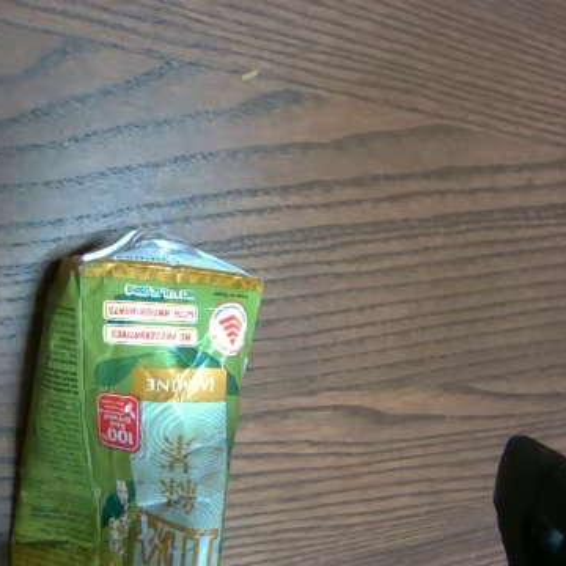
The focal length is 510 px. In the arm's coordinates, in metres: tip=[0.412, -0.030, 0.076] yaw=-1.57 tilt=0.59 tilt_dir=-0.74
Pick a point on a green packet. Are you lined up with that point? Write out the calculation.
Green packet: pixel (151, 313)
Spot straight below the gripper: (153, 412)
Error right in the image ≈ -0.001 m
Error up in the image ≈ 0.025 m
Image right, in the arm's axes = (cos(yaw), sin(yaw)) = (cos(-1.57), sin(-1.57)) = (0.001, -1.000)
Image up, in the arm's axes = (-sin(yaw), cos(yaw)) = (1.000, 0.001)
Move = error right * image right + error up * image up = -0.001 * (0.001, -1.000) + 0.025 * (1.000, 0.001) = (0.025, 0.001) m
New position = tip + move = (0.412, -0.030) + (0.025, 0.001) = (0.437, -0.029) m
Length of the move = sqrt(0.025^2 + 0.001^2) = 0.025 m
Lined up (within 0.02 m)? 0.025 >= 0.02, so no
